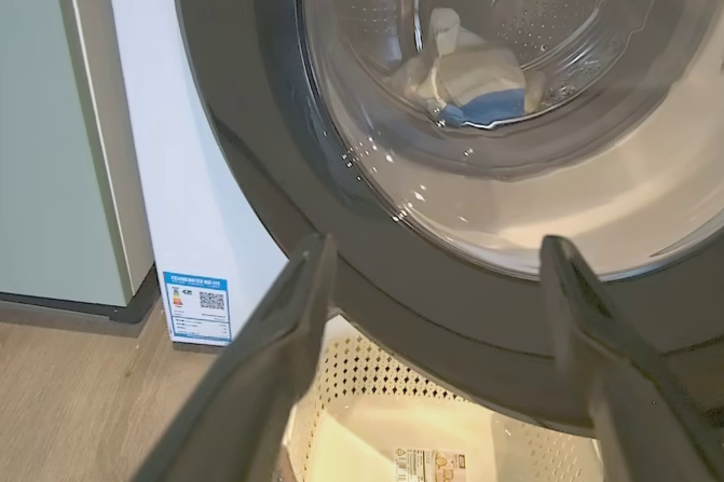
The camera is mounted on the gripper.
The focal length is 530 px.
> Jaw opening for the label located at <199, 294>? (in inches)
Maybe 2.7 inches.
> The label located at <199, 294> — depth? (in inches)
About 22.6 inches.
